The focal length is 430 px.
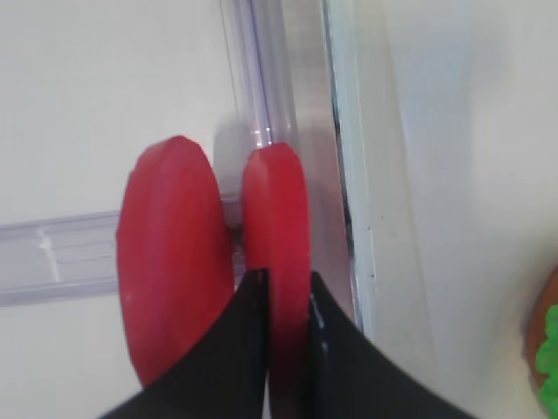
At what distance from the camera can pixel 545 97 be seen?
155mm

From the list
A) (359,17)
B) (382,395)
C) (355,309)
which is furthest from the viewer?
(355,309)

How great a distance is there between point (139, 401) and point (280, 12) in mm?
136

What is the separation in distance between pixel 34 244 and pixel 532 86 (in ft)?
0.68

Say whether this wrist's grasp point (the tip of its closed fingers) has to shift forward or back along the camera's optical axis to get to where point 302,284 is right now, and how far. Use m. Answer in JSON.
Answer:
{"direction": "back", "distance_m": 0.029}

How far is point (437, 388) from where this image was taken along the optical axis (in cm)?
18.3

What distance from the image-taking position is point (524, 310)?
0.565ft

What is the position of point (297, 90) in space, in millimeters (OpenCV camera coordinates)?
(7, -38, 161)

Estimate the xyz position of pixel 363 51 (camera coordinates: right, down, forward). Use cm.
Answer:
(3.0, -5.1, 15.7)

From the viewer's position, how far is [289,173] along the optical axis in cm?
9.6

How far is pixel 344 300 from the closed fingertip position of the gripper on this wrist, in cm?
6.5

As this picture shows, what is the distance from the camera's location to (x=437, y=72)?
0.16m

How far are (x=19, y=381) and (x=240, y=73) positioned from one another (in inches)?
6.74

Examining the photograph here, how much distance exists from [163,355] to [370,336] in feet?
0.36

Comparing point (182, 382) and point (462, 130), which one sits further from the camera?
point (462, 130)

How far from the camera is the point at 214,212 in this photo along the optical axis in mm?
150

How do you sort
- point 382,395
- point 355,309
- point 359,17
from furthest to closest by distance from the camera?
point 355,309
point 359,17
point 382,395

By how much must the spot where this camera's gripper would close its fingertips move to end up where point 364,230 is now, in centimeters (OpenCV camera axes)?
(3.3, -1.2, 5.0)

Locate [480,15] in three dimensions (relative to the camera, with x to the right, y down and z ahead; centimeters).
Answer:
(7.1, -6.2, 15.2)

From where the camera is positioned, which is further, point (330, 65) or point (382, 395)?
point (330, 65)

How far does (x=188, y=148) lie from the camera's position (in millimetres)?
126

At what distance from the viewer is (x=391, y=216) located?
169 millimetres

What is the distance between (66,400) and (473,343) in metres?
0.18

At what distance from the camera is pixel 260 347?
87 mm

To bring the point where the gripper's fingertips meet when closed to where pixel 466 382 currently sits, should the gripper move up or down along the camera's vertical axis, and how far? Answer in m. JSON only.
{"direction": "down", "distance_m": 0.053}

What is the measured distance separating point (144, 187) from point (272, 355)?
1.86 inches

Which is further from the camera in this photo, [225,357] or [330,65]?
[330,65]
